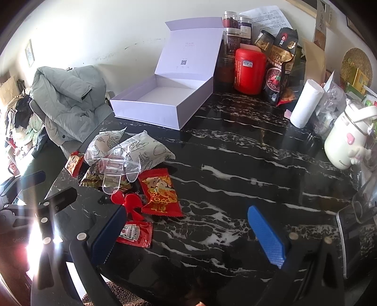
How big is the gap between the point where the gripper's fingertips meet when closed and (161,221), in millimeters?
82

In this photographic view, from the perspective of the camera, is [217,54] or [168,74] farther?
[168,74]

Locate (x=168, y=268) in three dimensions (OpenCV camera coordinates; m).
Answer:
(-0.024, 0.132, 0.145)

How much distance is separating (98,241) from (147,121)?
1.028 feet

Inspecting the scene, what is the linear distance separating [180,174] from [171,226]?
8.7 cm

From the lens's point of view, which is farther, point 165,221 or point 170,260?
point 165,221

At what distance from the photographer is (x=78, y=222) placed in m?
0.18

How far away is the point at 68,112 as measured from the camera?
547 mm

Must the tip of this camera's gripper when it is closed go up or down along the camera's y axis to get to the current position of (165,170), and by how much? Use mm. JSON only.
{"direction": "up", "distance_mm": 25}

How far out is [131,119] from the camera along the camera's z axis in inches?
14.05

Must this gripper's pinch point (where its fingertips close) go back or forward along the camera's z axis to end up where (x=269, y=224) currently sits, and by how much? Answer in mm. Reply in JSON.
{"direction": "back", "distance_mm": 54}

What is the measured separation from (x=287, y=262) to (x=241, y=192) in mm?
165

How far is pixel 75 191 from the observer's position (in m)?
0.13

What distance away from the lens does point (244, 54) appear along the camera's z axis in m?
0.32

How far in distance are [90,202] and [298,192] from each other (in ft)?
1.19

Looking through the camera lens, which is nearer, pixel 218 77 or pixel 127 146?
pixel 127 146

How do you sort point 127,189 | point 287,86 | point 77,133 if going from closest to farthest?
point 127,189 < point 287,86 < point 77,133

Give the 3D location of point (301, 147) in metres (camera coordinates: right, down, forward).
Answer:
(0.262, -0.036, 0.255)

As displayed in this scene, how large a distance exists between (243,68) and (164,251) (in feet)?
1.62

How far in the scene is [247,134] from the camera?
28.8 cm

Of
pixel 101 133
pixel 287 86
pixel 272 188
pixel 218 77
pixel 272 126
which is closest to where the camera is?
pixel 272 188

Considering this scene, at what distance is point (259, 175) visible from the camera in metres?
0.22

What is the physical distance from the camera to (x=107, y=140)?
0.25m

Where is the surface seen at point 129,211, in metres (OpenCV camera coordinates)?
(-0.079, 0.066, 0.181)

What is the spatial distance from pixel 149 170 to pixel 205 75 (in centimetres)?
35.7

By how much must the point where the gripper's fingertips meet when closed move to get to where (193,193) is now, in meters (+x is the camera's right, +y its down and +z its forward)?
(0.009, 0.009, 0.084)

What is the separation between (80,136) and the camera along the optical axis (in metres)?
0.60
